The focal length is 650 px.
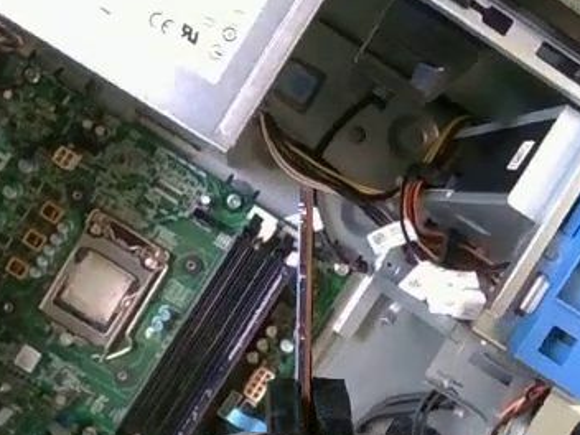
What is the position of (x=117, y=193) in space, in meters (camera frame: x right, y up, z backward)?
(-0.097, 0.013, -0.363)

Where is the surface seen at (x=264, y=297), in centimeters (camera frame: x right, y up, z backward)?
(-1.4, -4.4, -36.2)

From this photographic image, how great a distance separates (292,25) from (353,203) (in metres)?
0.175

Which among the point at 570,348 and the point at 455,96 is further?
the point at 455,96

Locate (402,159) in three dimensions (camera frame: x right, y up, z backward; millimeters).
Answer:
(66, 34, -388)

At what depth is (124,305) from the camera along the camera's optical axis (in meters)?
0.360

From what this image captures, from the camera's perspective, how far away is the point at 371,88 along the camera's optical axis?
0.381 meters

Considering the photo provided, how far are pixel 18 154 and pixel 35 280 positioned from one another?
72 millimetres

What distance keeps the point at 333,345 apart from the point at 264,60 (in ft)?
0.713

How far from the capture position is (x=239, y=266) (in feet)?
1.194

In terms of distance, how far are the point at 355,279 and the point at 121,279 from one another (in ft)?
0.442

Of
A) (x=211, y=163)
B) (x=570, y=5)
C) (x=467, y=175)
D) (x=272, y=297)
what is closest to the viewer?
(x=570, y=5)

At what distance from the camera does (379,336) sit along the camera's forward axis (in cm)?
39.7

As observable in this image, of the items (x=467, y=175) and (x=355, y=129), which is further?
(x=355, y=129)

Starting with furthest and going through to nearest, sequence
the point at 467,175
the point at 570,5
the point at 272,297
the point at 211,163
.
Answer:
the point at 211,163, the point at 272,297, the point at 467,175, the point at 570,5

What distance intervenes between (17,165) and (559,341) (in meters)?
0.286

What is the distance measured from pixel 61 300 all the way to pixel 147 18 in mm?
196

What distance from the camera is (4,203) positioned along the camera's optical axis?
357mm

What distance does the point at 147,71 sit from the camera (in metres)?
0.221

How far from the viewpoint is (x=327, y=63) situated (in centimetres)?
37.8

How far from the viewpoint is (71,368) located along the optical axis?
1.198 ft

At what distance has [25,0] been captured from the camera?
21.6 cm

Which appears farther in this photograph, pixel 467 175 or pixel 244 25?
pixel 467 175
